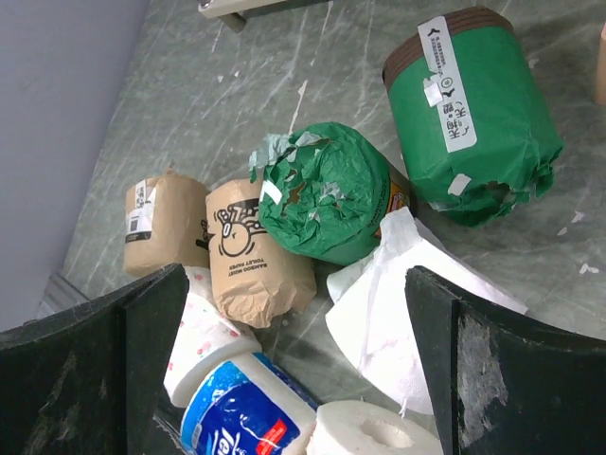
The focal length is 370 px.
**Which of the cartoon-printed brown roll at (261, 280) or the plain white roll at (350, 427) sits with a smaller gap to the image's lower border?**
the plain white roll

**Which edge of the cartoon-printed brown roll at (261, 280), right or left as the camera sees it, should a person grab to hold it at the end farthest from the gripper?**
left

